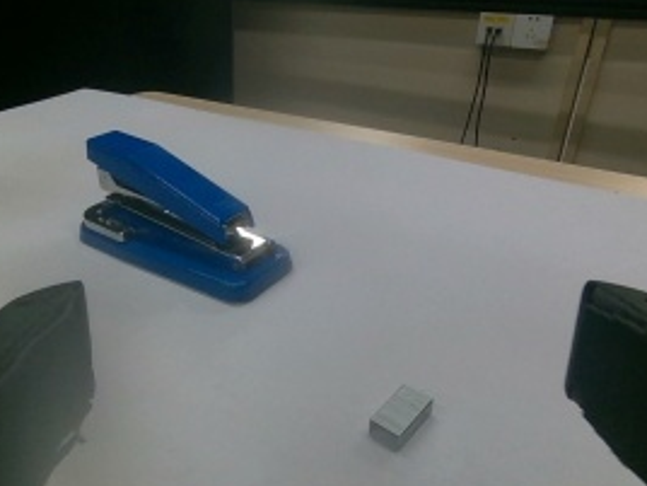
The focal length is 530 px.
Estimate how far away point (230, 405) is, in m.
0.205
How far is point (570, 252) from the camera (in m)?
0.298
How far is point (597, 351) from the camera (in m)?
0.078
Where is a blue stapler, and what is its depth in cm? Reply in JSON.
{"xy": [170, 223], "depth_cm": 28.7}
